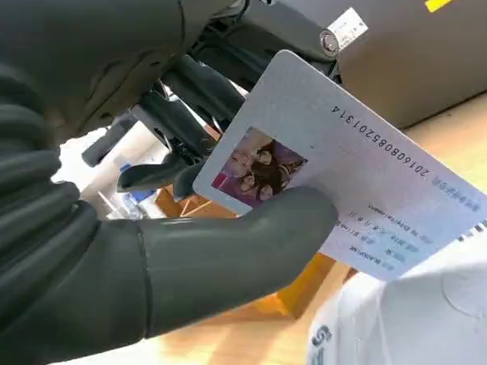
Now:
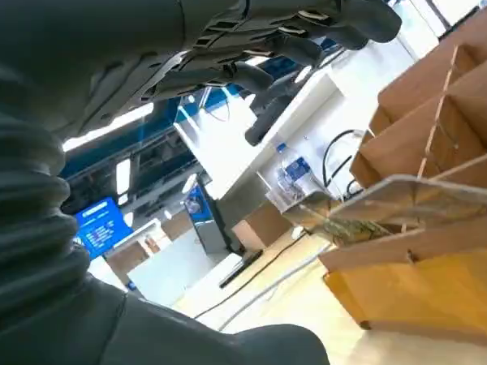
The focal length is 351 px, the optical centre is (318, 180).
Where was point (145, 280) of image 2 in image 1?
out of view
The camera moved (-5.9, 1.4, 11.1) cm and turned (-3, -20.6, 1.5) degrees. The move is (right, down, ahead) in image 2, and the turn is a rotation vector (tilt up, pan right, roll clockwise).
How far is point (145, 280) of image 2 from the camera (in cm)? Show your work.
In image 1: out of view, so can't triangulate
Depth ≈ 148.3 cm
